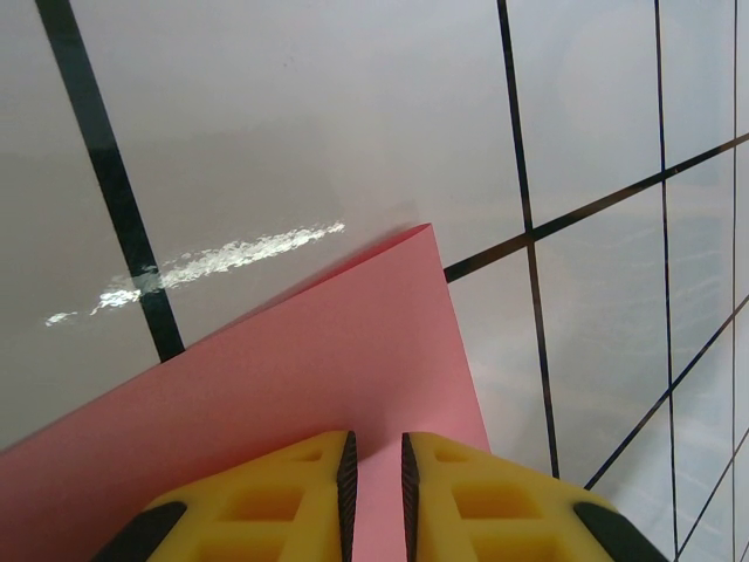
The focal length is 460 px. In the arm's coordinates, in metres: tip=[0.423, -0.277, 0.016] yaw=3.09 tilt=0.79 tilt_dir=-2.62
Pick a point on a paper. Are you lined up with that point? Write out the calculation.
Paper: pixel (328, 363)
Going straight down, the gripper lands at: (367, 446)
Error right in the image: about -0.009 m
Error up in the image: about 0.020 m
Image right, in the arm's axes = (cos(yaw), sin(yaw)) = (cos(3.09), sin(3.09)) = (-0.999, 0.052)
Image up, in the arm's axes = (-sin(yaw), cos(yaw)) = (-0.052, -0.999)
Move = error right * image right + error up * image up = -0.009 * (-0.999, 0.052) + 0.020 * (-0.052, -0.999) = (0.008, -0.020) m
New position = tip + move = (0.423, -0.277) + (0.008, -0.020) = (0.431, -0.297) m
Distance to move = sqrt(0.008^2 + (-0.020)^2) = 0.022 m
Lined up (within 0.02 m)? 0.022 >= 0.02, so no
